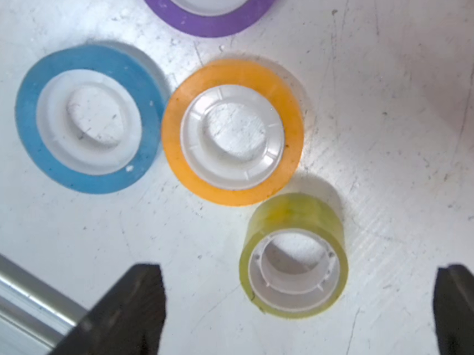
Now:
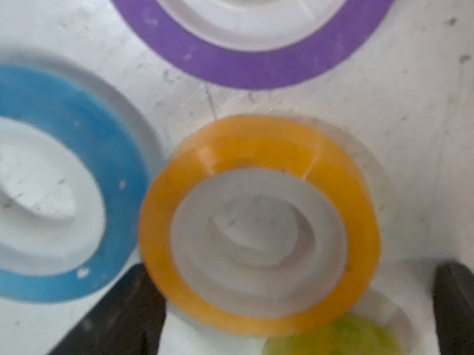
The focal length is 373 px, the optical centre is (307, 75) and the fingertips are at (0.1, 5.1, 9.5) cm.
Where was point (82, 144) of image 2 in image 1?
[128, 81]
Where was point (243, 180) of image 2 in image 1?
[220, 95]
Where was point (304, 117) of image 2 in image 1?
[251, 56]
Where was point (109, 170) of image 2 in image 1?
[143, 97]
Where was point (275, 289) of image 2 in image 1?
[247, 173]
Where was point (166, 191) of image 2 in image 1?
[176, 105]
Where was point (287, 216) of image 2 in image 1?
[249, 123]
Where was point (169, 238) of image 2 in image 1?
[180, 138]
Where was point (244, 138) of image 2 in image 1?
[218, 70]
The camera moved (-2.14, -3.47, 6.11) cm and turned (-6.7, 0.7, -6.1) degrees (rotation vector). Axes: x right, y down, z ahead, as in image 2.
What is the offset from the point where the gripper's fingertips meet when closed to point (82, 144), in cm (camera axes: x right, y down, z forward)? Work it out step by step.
In image 1: (128, 81)
Lens distortion: small
Without the rotation = (128, 81) rotated by (6.7, -0.7, 6.1) degrees = (124, 18)
Parallax in y = 18 - 144 = -126 px
Pixels from centre = 18 - 75 = -57 px
Depth = (focal length × move down - pixels from centre × move ahead) / parallax = (373 × (-3.47) - (-57) × 6.11) / (-126) = (-1294.31 - (-348.27)) / (-126) = -946.04 / (-126) = 7.5 cm
Right of the camera = (x - centre x) × depth / focal length = (82 - 307) × 7.5 / 373 = -4.5 cm
Down from the camera = (y - centre y) × depth / focal length = (144 - 75) × 7.5 / 373 = 1.4 cm
Offset = (right, down, depth) - fingertips = (-4.5, 1.4, 7.5) - (0.1, 5.1, 9.5) = (-4.6, -3.7, -2.0) cm
Would the fingertips close on that exact spot? no
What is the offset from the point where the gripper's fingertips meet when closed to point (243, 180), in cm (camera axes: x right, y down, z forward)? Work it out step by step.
In image 1: (220, 95)
Lens distortion: small
Without the rotation = (220, 95) rotated by (6.7, -0.7, 6.1) degrees = (216, 42)
Parallax in y = 42 - 180 = -138 px
Pixels from centre = 42 - 75 = -33 px
Depth = (focal length × move down - pixels from centre × move ahead) / parallax = (373 × (-3.47) - (-33) × 6.11) / (-138) = (-1294.31 - (-201.63)) / (-138) = -1092.68 / (-138) = 7.9 cm
Right of the camera = (x - centre x) × depth / focal length = (243 - 307) × 7.9 / 373 = -1.4 cm
Down from the camera = (y - centre y) × depth / focal length = (180 - 75) × 7.9 / 373 = 2.2 cm
Offset = (right, down, depth) - fingertips = (-1.4, 2.2, 7.9) - (0.1, 5.1, 9.5) = (-1.5, -2.9, -1.6) cm
Would the fingertips close on that exact spot? no
